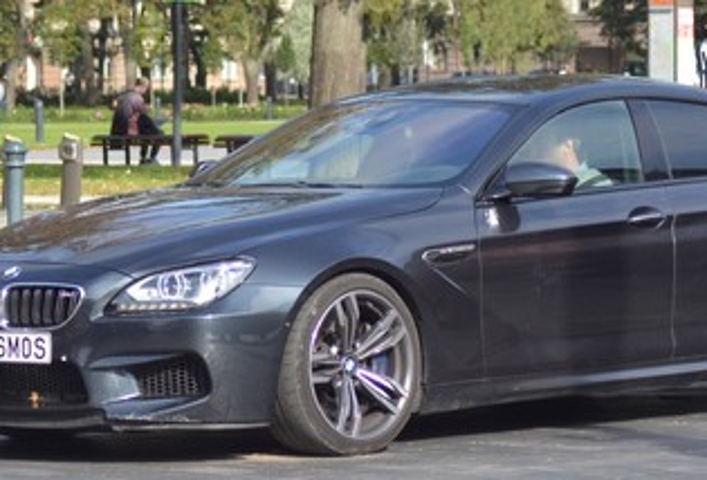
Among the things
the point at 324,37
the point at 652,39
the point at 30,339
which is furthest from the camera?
the point at 324,37

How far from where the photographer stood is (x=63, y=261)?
438 inches

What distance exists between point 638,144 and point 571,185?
708 mm

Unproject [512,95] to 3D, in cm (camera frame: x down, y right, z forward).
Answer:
(-60, 66, 1238)

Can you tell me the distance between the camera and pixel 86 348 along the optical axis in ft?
35.9

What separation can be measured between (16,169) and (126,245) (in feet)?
25.1

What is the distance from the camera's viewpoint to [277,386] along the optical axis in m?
11.1

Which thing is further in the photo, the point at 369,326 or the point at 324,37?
the point at 324,37

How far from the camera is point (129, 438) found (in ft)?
40.3

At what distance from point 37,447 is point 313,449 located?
4.26ft

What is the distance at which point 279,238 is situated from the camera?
439 inches

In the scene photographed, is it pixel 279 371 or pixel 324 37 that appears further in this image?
pixel 324 37

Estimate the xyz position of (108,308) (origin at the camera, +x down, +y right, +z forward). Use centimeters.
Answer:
(25, -89, 1092)

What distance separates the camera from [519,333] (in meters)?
11.8

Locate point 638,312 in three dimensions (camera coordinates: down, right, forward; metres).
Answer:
(0.30, 1.16, 12.26)

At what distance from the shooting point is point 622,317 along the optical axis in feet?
40.0

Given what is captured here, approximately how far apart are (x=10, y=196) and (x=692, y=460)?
792 centimetres

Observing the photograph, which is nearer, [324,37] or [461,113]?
[461,113]

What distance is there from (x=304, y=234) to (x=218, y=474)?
3.15 feet

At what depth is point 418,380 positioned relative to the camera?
11518mm

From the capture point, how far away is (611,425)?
41.3ft

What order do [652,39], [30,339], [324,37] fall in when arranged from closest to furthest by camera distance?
[30,339] < [652,39] < [324,37]

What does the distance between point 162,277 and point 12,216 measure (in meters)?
7.41
